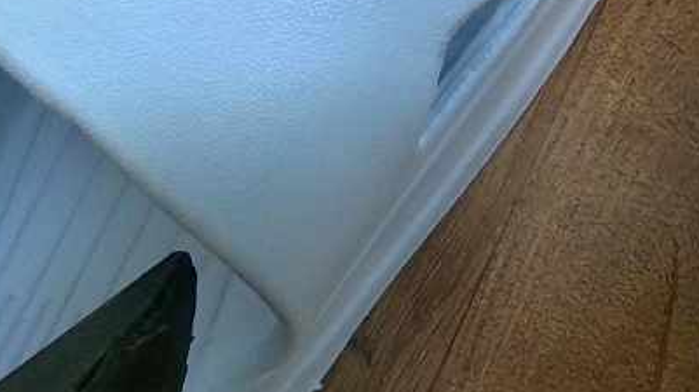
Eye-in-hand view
sideways + vertical offset from gripper axis to the slipper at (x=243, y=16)
[centimeters] Round it. -> 3 centimeters left and 4 centimeters up
